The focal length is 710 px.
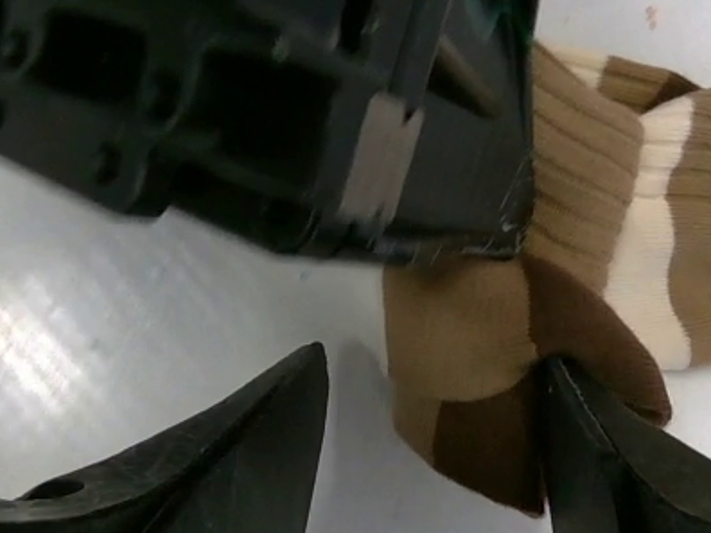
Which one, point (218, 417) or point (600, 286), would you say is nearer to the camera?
point (218, 417)

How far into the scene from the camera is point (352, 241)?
0.084 metres

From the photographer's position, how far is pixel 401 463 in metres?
0.169

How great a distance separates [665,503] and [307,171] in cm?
4.7

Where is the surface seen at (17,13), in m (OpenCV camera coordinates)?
(-0.030, -0.022, 0.067)

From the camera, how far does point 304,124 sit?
66 millimetres

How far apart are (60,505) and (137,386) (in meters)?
0.095

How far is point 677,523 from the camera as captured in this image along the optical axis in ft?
0.189

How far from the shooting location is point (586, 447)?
9.0cm

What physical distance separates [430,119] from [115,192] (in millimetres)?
40

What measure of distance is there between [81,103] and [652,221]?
0.430 ft

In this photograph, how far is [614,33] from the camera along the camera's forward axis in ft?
0.592

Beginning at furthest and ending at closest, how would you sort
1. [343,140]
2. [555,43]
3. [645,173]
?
1. [555,43]
2. [645,173]
3. [343,140]

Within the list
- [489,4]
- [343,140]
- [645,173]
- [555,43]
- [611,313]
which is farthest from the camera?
[555,43]

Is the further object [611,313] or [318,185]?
[611,313]

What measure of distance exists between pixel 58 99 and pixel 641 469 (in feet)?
0.238

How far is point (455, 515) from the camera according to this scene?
0.170 meters

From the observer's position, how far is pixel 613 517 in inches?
2.86

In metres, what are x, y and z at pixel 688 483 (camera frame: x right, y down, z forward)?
(0.037, 0.024, 0.073)

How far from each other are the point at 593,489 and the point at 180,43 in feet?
0.220

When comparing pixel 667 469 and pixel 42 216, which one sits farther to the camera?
pixel 42 216

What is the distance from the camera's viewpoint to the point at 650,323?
0.535 ft

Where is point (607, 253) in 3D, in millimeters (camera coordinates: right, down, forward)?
(54, -3, 147)
